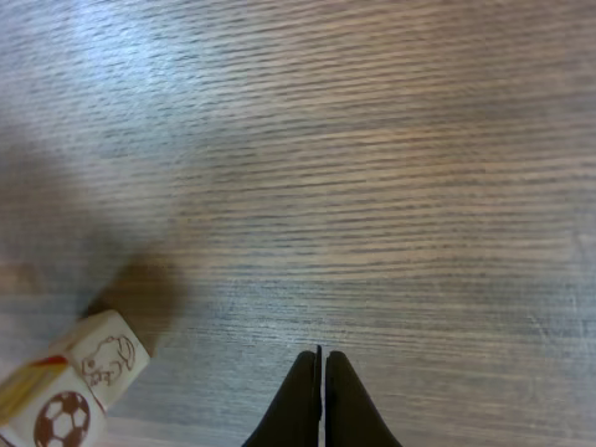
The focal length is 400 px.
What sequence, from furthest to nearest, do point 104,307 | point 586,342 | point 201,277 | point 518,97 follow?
point 104,307
point 201,277
point 586,342
point 518,97

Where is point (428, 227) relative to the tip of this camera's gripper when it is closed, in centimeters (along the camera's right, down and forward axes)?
(3.6, -3.3, 3.1)

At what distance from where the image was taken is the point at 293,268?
14.6cm

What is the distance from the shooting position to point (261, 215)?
0.464ft

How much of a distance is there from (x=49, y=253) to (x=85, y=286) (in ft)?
0.066

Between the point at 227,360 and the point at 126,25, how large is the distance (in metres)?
0.131

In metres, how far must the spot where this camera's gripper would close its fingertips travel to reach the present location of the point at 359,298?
0.052

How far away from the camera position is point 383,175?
0.406ft

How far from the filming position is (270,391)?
0.175 meters

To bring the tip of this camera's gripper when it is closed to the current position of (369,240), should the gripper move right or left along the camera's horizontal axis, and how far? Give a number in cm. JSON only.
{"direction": "right", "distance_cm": 1.8}

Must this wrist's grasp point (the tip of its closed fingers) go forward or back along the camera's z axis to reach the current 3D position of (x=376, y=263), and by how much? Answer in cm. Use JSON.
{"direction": "forward", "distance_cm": 4.2}

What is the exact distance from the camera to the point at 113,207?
0.519 feet

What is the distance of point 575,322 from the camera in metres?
0.124

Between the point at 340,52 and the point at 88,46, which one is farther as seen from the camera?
the point at 88,46

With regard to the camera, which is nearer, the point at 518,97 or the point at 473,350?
the point at 518,97

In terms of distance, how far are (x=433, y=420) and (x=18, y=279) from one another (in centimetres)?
19.2

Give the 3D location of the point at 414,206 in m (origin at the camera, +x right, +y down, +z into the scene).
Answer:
(0.037, -0.005, 0.125)

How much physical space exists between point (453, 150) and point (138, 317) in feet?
0.474

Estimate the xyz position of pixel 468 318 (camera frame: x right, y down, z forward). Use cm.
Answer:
(5.9, 3.3, 13.5)

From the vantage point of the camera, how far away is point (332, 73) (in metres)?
0.116

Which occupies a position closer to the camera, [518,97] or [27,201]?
[518,97]

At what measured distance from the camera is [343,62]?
0.374 ft

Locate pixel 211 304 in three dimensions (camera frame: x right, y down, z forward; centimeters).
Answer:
(-3.4, 3.3, 16.4)

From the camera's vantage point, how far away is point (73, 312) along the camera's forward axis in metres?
0.188

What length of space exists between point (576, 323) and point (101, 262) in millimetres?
179

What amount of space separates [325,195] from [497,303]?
0.067m

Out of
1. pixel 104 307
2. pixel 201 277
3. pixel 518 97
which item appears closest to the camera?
pixel 518 97
